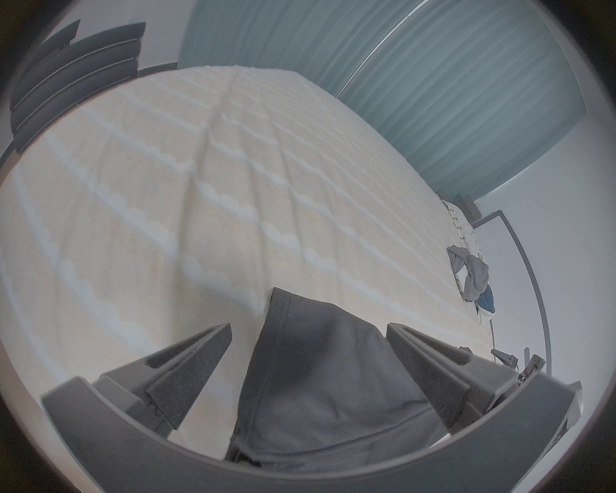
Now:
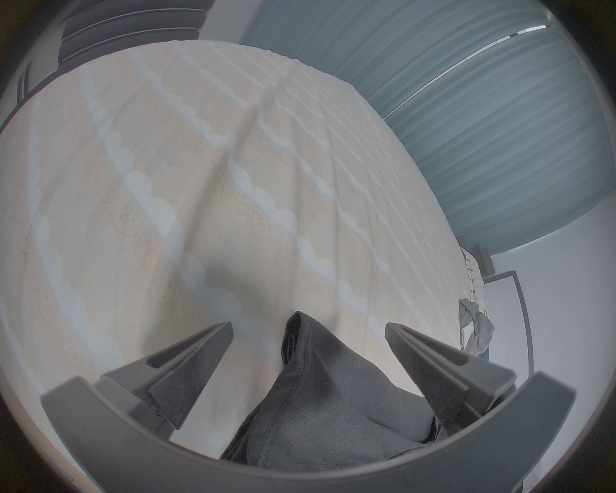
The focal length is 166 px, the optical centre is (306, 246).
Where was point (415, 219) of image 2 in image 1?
[379, 183]
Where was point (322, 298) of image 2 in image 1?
[292, 264]
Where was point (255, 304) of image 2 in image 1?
[239, 277]
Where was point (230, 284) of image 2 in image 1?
[217, 266]
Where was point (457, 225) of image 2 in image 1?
[433, 179]
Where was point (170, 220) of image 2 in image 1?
[165, 234]
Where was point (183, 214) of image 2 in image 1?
[173, 227]
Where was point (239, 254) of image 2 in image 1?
[219, 245]
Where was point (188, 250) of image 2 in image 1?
[183, 250]
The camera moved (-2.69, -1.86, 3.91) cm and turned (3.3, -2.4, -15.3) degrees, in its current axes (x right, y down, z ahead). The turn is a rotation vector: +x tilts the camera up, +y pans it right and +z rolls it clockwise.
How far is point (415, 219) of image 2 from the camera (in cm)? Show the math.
Same point in image 1: (379, 183)
Lens distortion: too large to triangulate
Estimated depth ~ 37.6 cm
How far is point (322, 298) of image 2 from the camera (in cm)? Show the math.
Same point in image 1: (292, 264)
Lens distortion: small
Corrected for the turn = (292, 264) rotated by (-3.3, 2.4, 15.3) degrees = (293, 270)
Parallax in x = 293 - 322 = -29 px
Pixels from centre = 293 - 306 = -13 px
Depth = (focal length * move right - pixels from centre * move ahead) / parallax = (166 * (-2.69) - (-13) * 3.91) / (-29) = (-446.54 - (-50.83)) / (-29) = -395.71 / (-29) = 13.6 cm
